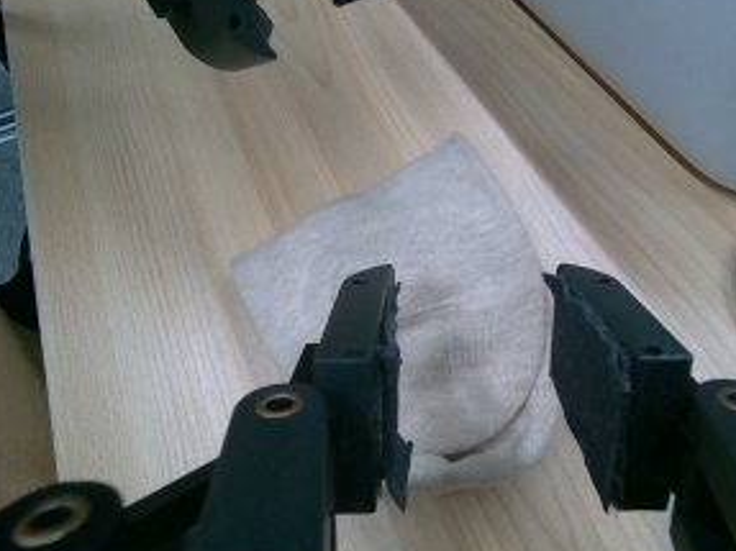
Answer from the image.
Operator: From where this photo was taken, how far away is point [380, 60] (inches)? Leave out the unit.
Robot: 9.4
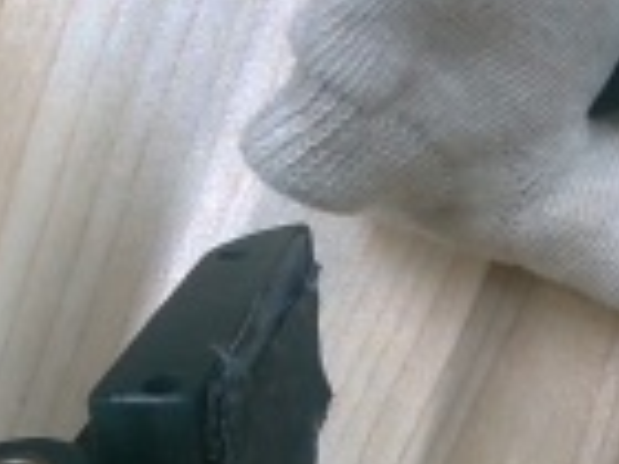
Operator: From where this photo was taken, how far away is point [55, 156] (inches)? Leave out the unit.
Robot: 5.9
